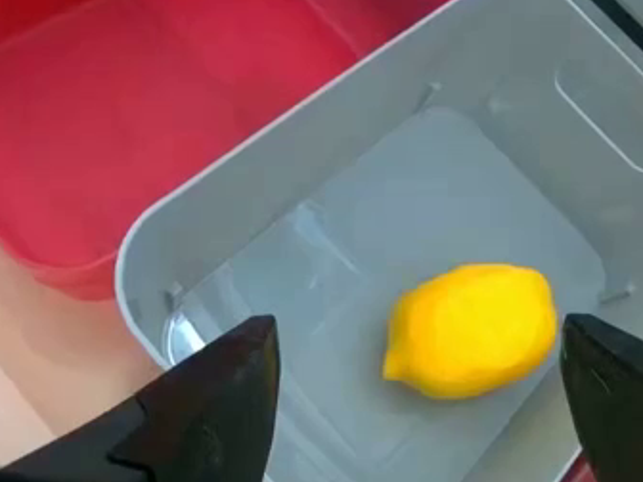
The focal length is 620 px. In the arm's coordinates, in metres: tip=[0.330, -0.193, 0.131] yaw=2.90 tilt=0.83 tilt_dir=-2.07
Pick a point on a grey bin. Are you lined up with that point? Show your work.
Grey bin: pixel (316, 219)
Where the gripper would land if lowered vertically: (295, 436)
Error right in the picture ≈ 0.003 m
Error up in the picture ≈ 0.086 m
Picture right, in the arm's axes = (cos(yaw), sin(yaw)) = (cos(2.90), sin(2.90)) = (-0.971, 0.239)
Picture up, in the arm's axes = (-sin(yaw), cos(yaw)) = (-0.239, -0.971)
Move = error right · picture right + error up · picture up = 0.003 · (-0.971, 0.239) + 0.086 · (-0.239, -0.971) = (-0.023, -0.083) m
Target = tip + move = (0.330, -0.193) + (-0.023, -0.083) = (0.307, -0.276) m
Length of the move = √((-0.023)² + (-0.083)²) = 0.086 m
Lined up (within 0.02 m)? 0.086 ≥ 0.02, so no
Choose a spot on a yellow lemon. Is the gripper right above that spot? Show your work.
Yellow lemon: pixel (471, 331)
Where the gripper would land if lowered vertically: (295, 436)
Error right in the picture ≈ 0.052 m
Error up in the picture ≈ 0.031 m
Picture right, in the arm's axes = (cos(yaw), sin(yaw)) = (cos(2.90), sin(2.90)) = (-0.971, 0.239)
Picture up, in the arm's axes = (-sin(yaw), cos(yaw)) = (-0.239, -0.971)
Move = error right · picture right + error up · picture up = 0.052 · (-0.971, 0.239) + 0.031 · (-0.239, -0.971) = (-0.058, -0.018) m
Target = tip + move = (0.330, -0.193) + (-0.058, -0.018) = (0.272, -0.211) m
Length of the move = √((-0.058)² + (-0.018)²) = 0.061 m
Lined up (within 0.02 m)? 0.061 ≥ 0.02, so no
